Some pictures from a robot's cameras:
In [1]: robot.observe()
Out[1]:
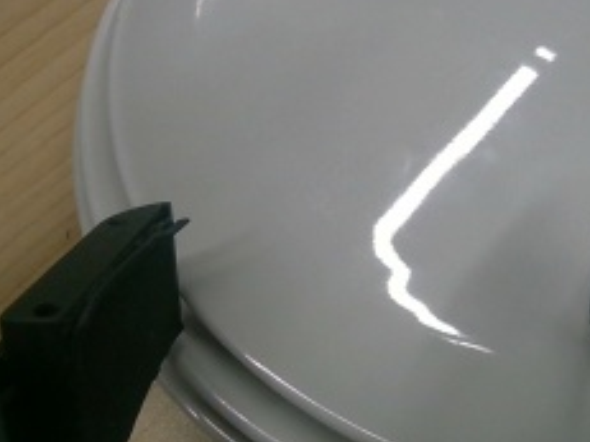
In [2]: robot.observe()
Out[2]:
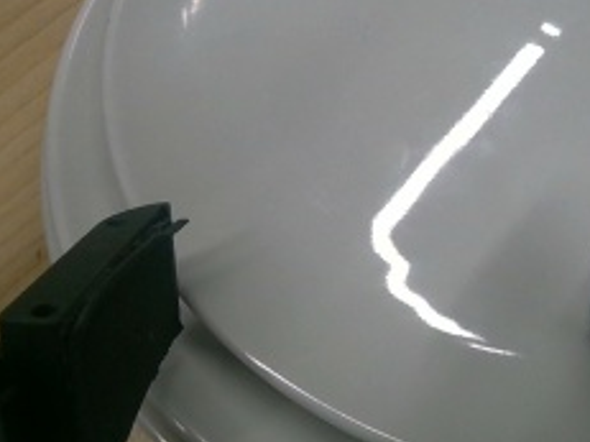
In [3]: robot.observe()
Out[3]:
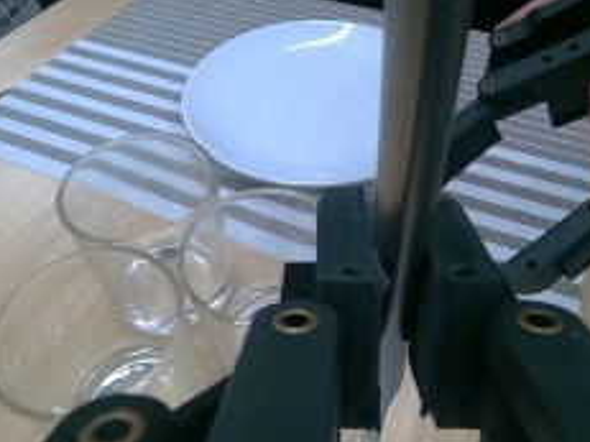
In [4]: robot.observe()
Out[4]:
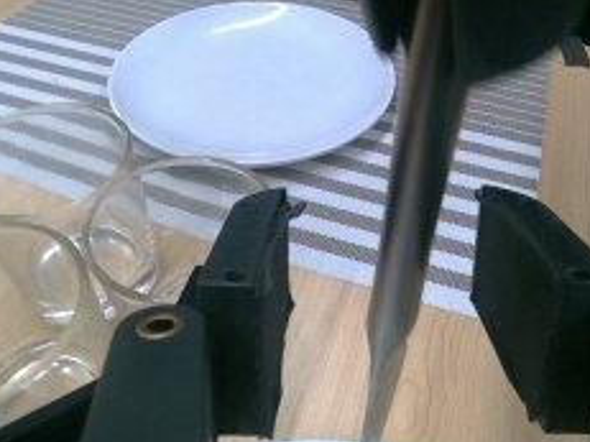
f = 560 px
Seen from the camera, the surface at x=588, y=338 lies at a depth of 73 mm.
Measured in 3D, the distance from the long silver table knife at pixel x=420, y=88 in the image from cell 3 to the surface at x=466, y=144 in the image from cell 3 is 164 mm.
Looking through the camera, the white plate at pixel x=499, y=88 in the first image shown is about 136 mm away.
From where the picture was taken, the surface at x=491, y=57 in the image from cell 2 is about 146 mm away.
